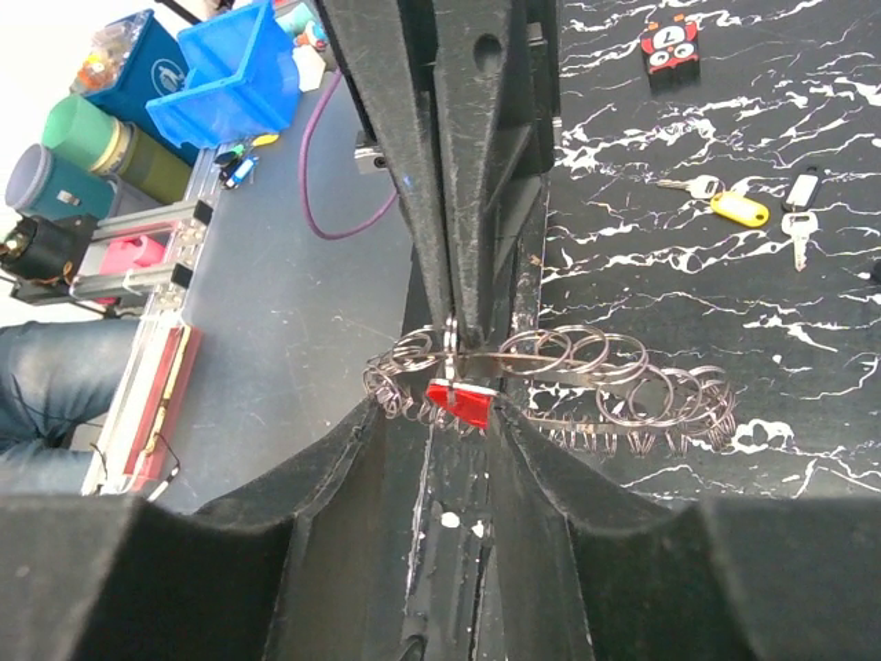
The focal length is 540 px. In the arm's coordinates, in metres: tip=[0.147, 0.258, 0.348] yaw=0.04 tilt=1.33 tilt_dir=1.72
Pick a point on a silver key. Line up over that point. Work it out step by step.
Silver key: pixel (800, 226)
Going straight down, the gripper lands at: (617, 527)
Error right in the image ≈ 0.180 m
Error up in the image ≈ 0.227 m
Image right, in the arm's axes = (cos(yaw), sin(yaw)) = (cos(0.04), sin(0.04)) = (0.999, 0.040)
Image up, in the arm's axes = (-sin(yaw), cos(yaw)) = (-0.040, 0.999)
Move = error right * image right + error up * image up = 0.180 * (0.999, 0.040) + 0.227 * (-0.040, 0.999) = (0.171, 0.234) m
New position = tip + move = (0.147, 0.258) + (0.171, 0.234) = (0.318, 0.492) m
Distance to move = sqrt(0.171^2 + 0.234^2) = 0.290 m
Lined up to begin with (within 0.02 m)? 0.290 >= 0.02, so no
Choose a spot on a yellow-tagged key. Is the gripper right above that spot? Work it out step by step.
Yellow-tagged key: pixel (730, 205)
Going straight down, the gripper lands at: (617, 527)
Error right in the image ≈ 0.135 m
Error up in the image ≈ 0.261 m
Image right, in the arm's axes = (cos(yaw), sin(yaw)) = (cos(0.04), sin(0.04)) = (0.999, 0.040)
Image up, in the arm's axes = (-sin(yaw), cos(yaw)) = (-0.040, 0.999)
Move = error right * image right + error up * image up = 0.135 * (0.999, 0.040) + 0.261 * (-0.040, 0.999) = (0.124, 0.266) m
New position = tip + move = (0.147, 0.258) + (0.124, 0.266) = (0.271, 0.524) m
Distance to move = sqrt(0.124^2 + 0.266^2) = 0.293 m
Lined up (within 0.02 m)? 0.293 >= 0.02, so no
